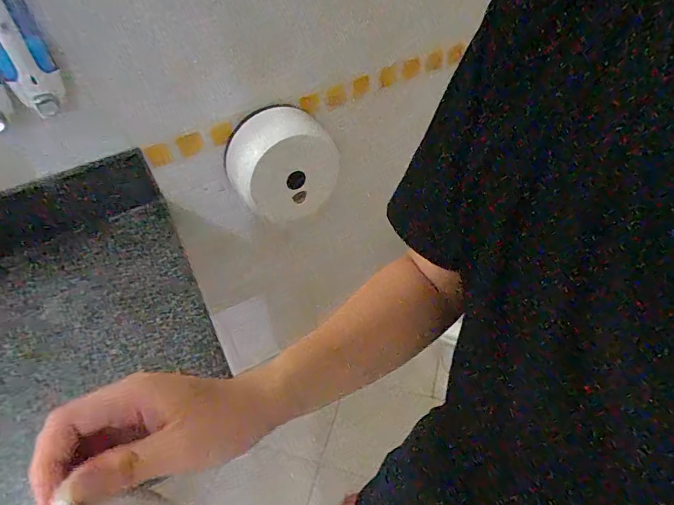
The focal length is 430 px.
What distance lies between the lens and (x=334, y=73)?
950 millimetres

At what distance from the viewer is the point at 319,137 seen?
93.5 cm

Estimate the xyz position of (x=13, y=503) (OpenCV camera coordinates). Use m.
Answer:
(-0.410, 0.318, 0.540)

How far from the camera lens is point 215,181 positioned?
99.4cm

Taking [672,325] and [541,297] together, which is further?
[541,297]

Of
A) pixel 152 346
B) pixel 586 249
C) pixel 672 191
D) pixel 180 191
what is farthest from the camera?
pixel 180 191

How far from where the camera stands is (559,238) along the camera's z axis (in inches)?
13.62

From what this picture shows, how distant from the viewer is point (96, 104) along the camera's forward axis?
29.82 inches

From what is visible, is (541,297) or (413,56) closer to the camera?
(541,297)

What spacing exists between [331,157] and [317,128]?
0.325 feet

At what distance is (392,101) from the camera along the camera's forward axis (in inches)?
40.23

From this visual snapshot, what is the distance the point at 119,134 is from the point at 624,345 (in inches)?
34.50

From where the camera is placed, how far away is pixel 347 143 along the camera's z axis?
1010mm

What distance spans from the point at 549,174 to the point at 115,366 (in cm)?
66.1

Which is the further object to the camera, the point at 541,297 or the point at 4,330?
the point at 4,330

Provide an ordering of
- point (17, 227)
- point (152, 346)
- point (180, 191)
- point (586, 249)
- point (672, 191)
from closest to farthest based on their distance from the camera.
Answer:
1. point (672, 191)
2. point (586, 249)
3. point (152, 346)
4. point (17, 227)
5. point (180, 191)

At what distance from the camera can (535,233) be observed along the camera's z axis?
1.156 ft

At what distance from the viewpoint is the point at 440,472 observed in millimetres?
359

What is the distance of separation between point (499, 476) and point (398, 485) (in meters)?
0.082

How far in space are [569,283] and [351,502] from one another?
257 millimetres

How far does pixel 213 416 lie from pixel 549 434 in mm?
262

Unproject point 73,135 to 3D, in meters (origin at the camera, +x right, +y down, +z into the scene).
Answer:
(-0.482, -0.214, 0.781)

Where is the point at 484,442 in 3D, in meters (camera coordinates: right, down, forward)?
(0.124, 0.160, 0.359)
